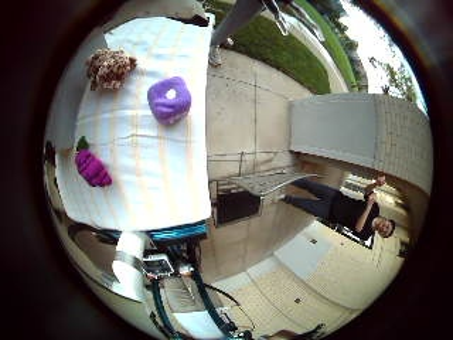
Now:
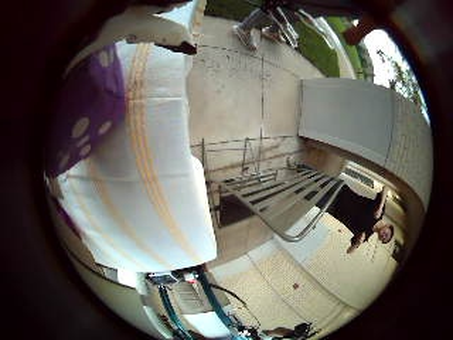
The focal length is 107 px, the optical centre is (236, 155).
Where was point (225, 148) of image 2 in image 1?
[224, 159]
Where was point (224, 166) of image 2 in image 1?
[222, 176]
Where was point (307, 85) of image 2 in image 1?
[297, 104]
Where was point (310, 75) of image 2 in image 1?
[300, 96]
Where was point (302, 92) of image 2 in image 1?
[291, 112]
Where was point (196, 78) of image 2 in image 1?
hidden
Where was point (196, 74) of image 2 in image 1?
hidden
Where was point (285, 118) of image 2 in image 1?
[276, 135]
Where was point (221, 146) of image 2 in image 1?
[220, 158]
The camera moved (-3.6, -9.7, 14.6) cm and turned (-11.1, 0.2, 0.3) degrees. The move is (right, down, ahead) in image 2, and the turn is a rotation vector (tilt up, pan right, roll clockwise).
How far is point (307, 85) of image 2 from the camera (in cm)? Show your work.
In image 1: (297, 104)
Lens distortion: too large to triangulate
Estimated depth ≈ 102.9 cm
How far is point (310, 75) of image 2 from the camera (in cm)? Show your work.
In image 1: (300, 96)
Lens distortion: too large to triangulate
Estimated depth ≈ 114.8 cm
